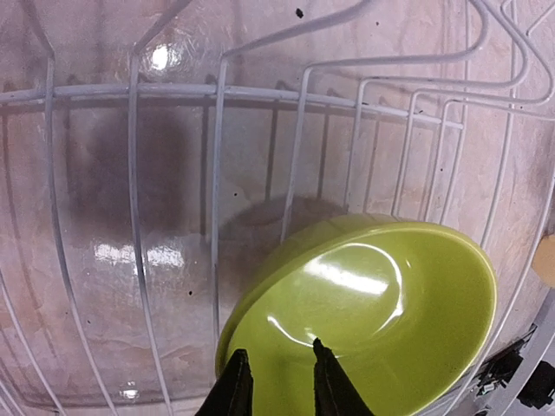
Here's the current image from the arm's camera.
Prompt: Left or right: which way must the jaws travel to line up with the dish rack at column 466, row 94?
Response: Looks like right.

Prompt: At what distance from the camera does the dish rack appear in mm? No need to be exact.
Response: That's 177 mm.

